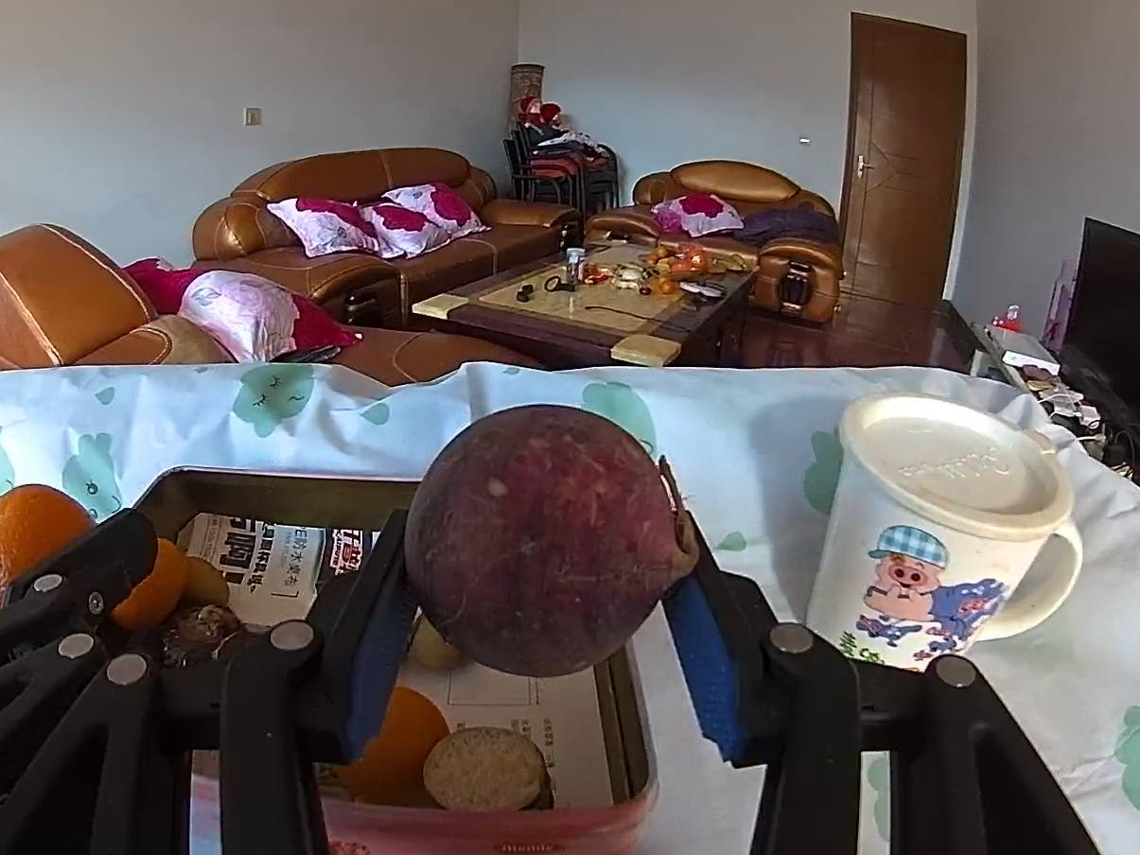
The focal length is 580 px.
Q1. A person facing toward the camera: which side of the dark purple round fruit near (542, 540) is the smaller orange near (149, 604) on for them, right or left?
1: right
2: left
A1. 1

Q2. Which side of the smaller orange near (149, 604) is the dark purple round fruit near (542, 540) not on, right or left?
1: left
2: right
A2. 1

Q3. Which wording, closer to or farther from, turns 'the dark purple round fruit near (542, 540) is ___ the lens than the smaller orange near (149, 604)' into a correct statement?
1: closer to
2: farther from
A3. 1

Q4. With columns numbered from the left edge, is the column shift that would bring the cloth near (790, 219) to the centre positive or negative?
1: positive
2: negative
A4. 2

